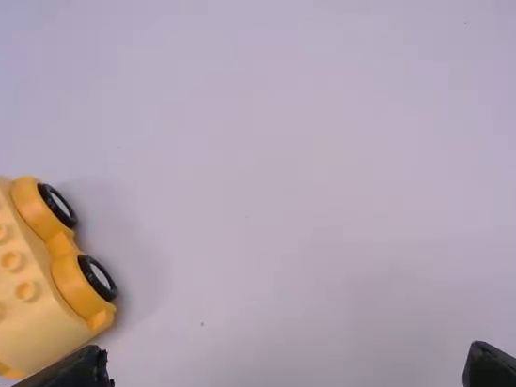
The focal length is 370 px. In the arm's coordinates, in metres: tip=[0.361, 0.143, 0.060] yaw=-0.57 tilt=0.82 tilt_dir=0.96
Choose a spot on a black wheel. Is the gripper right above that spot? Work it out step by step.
Black wheel: pixel (98, 277)
Spot straight below the gripper: (279, 367)
Error right in the picture: about -0.090 m
Error up in the picture: about 0.042 m
Picture right, in the arm's axes = (cos(yaw), sin(yaw)) = (cos(-0.57), sin(-0.57)) = (0.842, -0.540)
Picture up, in the arm's axes = (-sin(yaw), cos(yaw)) = (0.540, 0.842)
Move = error right * picture right + error up * picture up = -0.090 * (0.842, -0.540) + 0.042 * (0.540, 0.842) = (-0.053, 0.084) m
New position = tip + move = (0.361, 0.143) + (-0.053, 0.084) = (0.308, 0.227) m
Length of the move = sqrt((-0.053)^2 + 0.084^2) = 0.099 m
Lined up (within 0.02 m)? 0.099 >= 0.02, so no
